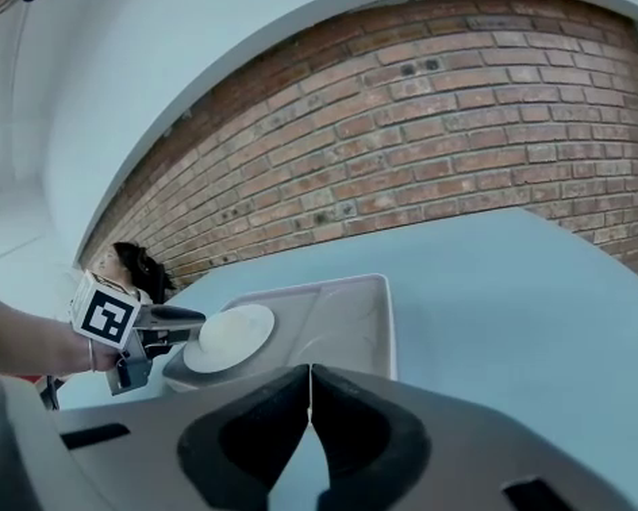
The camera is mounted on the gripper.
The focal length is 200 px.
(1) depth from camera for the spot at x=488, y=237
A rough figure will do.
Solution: About 15 in.
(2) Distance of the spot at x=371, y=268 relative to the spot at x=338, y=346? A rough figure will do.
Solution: About 9 in.
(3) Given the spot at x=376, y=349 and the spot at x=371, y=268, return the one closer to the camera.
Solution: The spot at x=376, y=349.
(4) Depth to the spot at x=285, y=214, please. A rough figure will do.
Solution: About 29 in.
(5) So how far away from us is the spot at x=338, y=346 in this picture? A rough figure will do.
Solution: About 8 in.
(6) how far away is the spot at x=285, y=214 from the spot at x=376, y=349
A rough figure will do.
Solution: About 24 in.
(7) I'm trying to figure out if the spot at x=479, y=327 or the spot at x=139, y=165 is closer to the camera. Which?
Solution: The spot at x=479, y=327.
